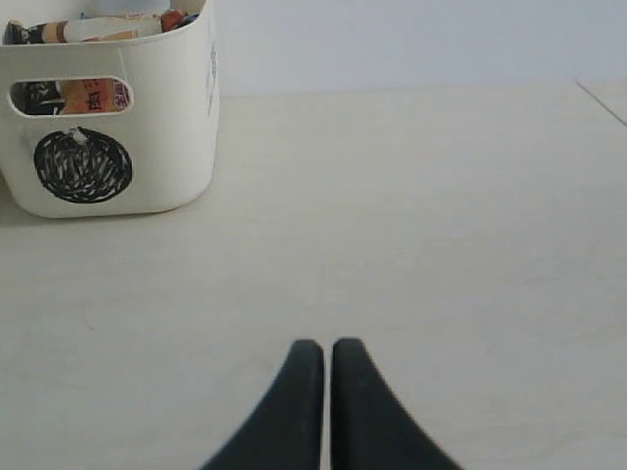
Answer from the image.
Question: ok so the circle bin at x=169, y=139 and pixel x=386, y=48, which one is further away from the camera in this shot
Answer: pixel x=386, y=48

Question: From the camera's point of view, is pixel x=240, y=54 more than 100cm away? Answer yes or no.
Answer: No

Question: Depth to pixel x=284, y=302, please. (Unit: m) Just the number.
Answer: 0.385

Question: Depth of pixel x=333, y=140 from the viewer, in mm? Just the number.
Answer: 571

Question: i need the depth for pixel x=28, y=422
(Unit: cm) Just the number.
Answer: 31.8

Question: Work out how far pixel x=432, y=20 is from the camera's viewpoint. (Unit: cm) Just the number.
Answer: 62.7

